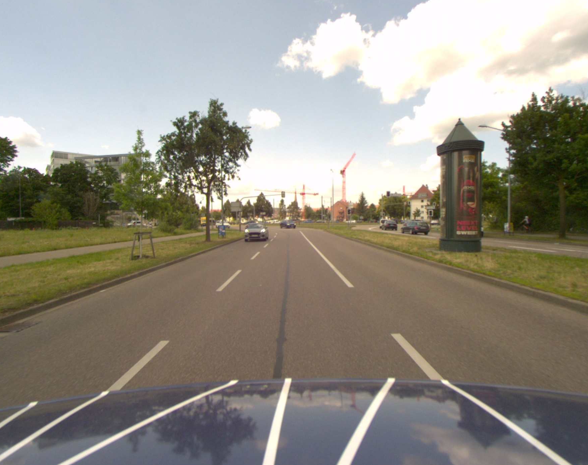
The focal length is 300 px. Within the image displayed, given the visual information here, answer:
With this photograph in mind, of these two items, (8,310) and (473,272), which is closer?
(8,310)

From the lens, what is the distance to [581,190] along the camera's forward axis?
22.5 meters

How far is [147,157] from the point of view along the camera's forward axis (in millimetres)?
12055

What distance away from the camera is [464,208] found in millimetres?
11941

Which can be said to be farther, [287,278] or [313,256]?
[313,256]

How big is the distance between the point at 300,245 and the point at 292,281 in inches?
475

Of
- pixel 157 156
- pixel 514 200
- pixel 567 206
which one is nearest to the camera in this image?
pixel 157 156

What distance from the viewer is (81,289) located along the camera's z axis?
7258 mm

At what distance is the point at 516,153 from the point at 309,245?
1751cm

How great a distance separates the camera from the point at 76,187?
65940 mm

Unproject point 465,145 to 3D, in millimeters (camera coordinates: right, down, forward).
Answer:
(6536, -3316, 11711)

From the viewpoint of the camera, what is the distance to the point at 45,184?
233ft

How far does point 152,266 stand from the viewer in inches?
430

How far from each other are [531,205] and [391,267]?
3489 centimetres

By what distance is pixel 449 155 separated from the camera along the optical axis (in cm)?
1209

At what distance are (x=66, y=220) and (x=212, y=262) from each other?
6512 cm

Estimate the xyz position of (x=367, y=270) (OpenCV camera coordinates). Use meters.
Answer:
(2.36, 1.23, 9.97)

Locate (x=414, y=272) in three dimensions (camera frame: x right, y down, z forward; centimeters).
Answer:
(360, 120, 927)

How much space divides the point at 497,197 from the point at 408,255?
83.9ft

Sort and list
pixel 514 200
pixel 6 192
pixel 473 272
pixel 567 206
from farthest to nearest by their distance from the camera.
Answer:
pixel 6 192 → pixel 514 200 → pixel 567 206 → pixel 473 272

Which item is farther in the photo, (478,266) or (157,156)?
(157,156)

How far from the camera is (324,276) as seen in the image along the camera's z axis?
9.09 m

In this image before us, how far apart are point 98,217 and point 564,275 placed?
78.3 meters
